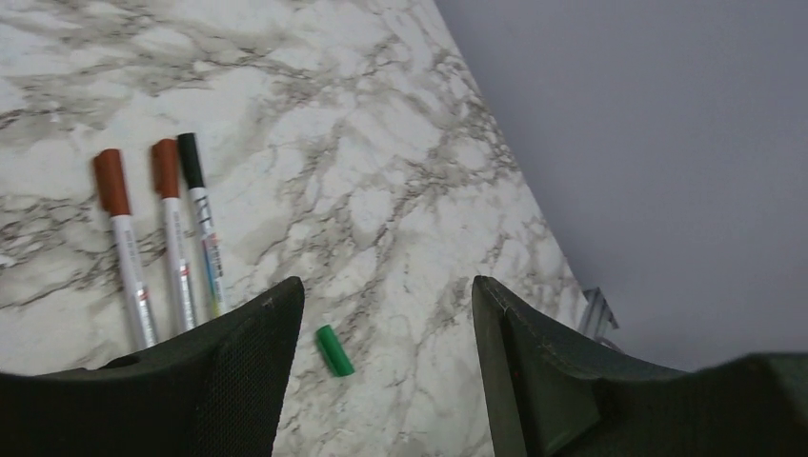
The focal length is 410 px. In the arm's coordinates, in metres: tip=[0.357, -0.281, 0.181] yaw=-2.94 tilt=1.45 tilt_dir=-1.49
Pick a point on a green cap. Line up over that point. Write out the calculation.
Green cap: pixel (337, 362)
Where the gripper would land: (200, 360)
Offset right in the picture ≈ 0.097 m
Offset up in the picture ≈ 0.013 m
Picture right, in the arm's axes = (cos(yaw), sin(yaw)) = (cos(-2.94), sin(-2.94)) = (-0.980, -0.200)
Picture up, in the arm's axes = (-sin(yaw), cos(yaw)) = (0.200, -0.980)
Move = offset right × picture right + offset up × picture up = 0.097 × (-0.980, -0.200) + 0.013 × (0.200, -0.980) = (-0.092, -0.032) m
Target = tip + move = (0.357, -0.281) + (-0.092, -0.032) = (0.265, -0.313) m
Distance to move = √((-0.092)² + (-0.032)²) = 0.097 m
Already lined up (within 0.02 m)? 0.097 ≥ 0.02, so no
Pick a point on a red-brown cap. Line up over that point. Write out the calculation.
Red-brown cap: pixel (111, 181)
Where the gripper would land: (200, 360)
Offset right in the picture ≈ -0.077 m
Offset up in the picture ≈ 0.086 m
Picture right, in the arm's axes = (cos(yaw), sin(yaw)) = (cos(-2.94), sin(-2.94)) = (-0.980, -0.200)
Picture up, in the arm's axes = (-sin(yaw), cos(yaw)) = (0.200, -0.980)
Move = offset right × picture right + offset up × picture up = -0.077 × (-0.980, -0.200) + 0.086 × (0.200, -0.980) = (0.093, -0.069) m
Target = tip + move = (0.357, -0.281) + (0.093, -0.069) = (0.450, -0.350) m
Distance to move = √(0.093² + (-0.069)²) = 0.116 m
Already lined up (within 0.02 m)? 0.116 ≥ 0.02, so no
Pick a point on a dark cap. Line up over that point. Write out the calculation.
Dark cap: pixel (186, 140)
Where the gripper would land: (200, 360)
Offset right in the picture ≈ -0.048 m
Offset up in the picture ≈ 0.134 m
Picture right, in the arm's axes = (cos(yaw), sin(yaw)) = (cos(-2.94), sin(-2.94)) = (-0.980, -0.200)
Picture up, in the arm's axes = (-sin(yaw), cos(yaw)) = (0.200, -0.980)
Move = offset right × picture right + offset up × picture up = -0.048 × (-0.980, -0.200) + 0.134 × (0.200, -0.980) = (0.074, -0.122) m
Target = tip + move = (0.357, -0.281) + (0.074, -0.122) = (0.431, -0.403) m
Distance to move = √(0.074² + (-0.122)²) = 0.143 m
Already lined up (within 0.02 m)? 0.143 ≥ 0.02, so no
